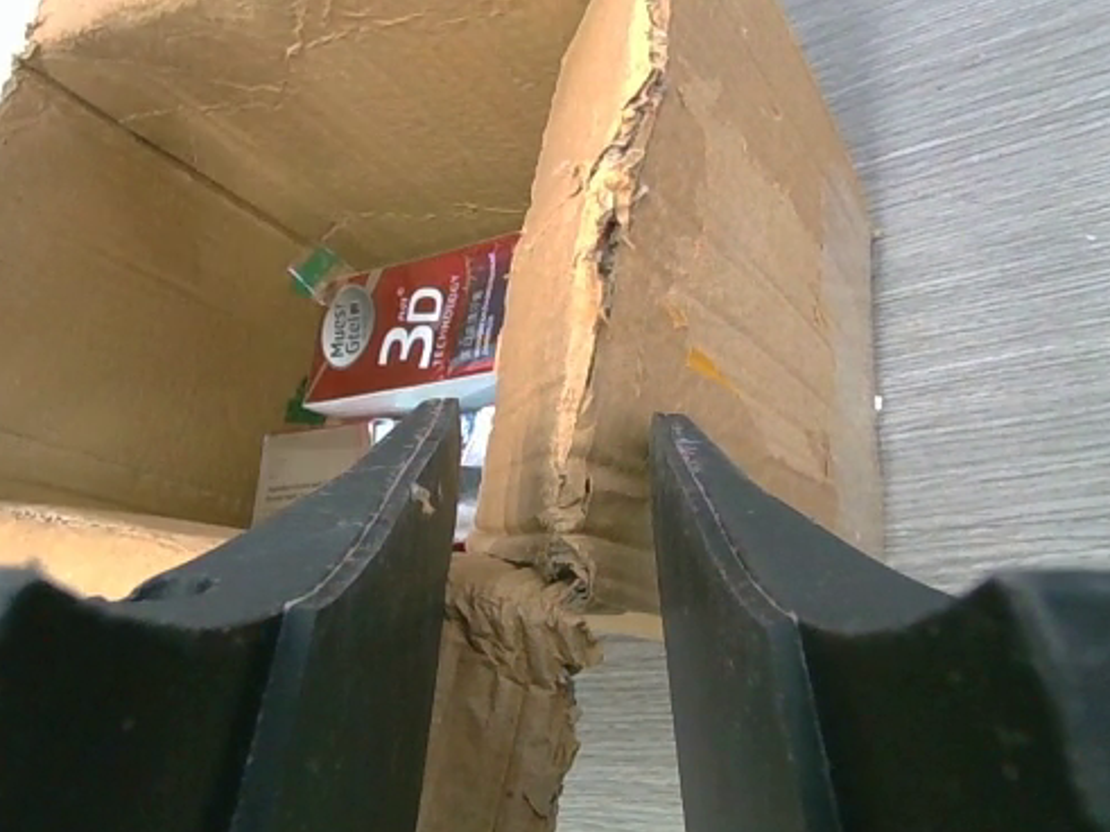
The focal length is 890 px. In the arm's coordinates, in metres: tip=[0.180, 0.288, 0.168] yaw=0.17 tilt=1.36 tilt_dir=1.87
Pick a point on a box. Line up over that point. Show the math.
Box: pixel (704, 290)
Where the gripper would land: (554, 440)
Error right in the image ~ 0.019 m
Error up in the image ~ 0.034 m
Image right, in the arm's axes = (cos(yaw), sin(yaw)) = (cos(0.17), sin(0.17)) = (0.986, 0.169)
Image up, in the arm's axes = (-sin(yaw), cos(yaw)) = (-0.169, 0.986)
Move = error right * image right + error up * image up = 0.019 * (0.986, 0.169) + 0.034 * (-0.169, 0.986) = (0.013, 0.037) m
Target = tip + move = (0.180, 0.288) + (0.013, 0.037) = (0.193, 0.325) m
Length of the move = sqrt(0.013**2 + 0.037**2) = 0.039 m
Lined up before moving (within 0.02 m)? 0.039 >= 0.02, so no
